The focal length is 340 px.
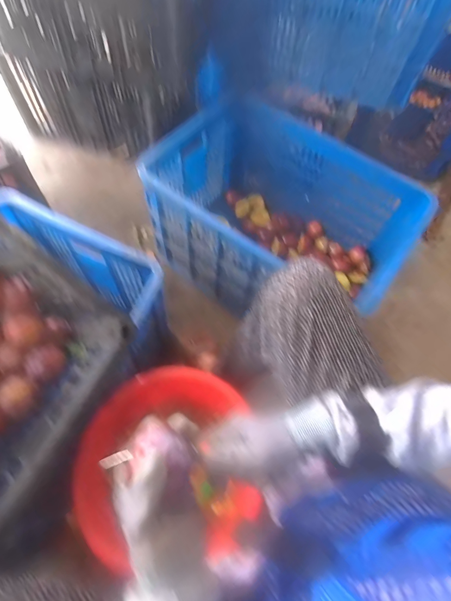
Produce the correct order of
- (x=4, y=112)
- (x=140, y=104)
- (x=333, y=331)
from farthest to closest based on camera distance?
(x=4, y=112), (x=140, y=104), (x=333, y=331)

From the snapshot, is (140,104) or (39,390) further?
(140,104)

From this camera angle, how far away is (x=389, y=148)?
1169 mm

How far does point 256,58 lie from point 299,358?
849 mm

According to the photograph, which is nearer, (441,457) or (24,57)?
(441,457)

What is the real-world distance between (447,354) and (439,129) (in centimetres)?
71.7

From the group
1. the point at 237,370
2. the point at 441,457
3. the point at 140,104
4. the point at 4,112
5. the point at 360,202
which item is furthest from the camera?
the point at 4,112

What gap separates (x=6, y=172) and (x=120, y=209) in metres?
0.304

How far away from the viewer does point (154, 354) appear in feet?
2.541

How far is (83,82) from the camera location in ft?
3.019

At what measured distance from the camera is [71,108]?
39.98 inches

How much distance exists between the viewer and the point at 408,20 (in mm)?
686

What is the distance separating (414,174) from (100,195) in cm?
98.3

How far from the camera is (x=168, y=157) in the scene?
2.495 feet

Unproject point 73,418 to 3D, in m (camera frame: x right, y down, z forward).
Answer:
(-0.210, 0.162, 0.466)

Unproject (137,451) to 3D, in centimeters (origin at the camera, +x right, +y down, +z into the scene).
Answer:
(-7.8, 13.3, 29.9)

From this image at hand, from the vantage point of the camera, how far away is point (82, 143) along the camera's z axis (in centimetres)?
111.5

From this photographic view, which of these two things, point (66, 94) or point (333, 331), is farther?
point (66, 94)

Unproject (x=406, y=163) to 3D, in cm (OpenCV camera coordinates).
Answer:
(63.6, -48.0, 118.6)

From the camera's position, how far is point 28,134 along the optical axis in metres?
1.109

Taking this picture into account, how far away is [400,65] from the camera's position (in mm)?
810

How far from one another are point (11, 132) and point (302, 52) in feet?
3.012

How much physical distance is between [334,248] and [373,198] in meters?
0.181
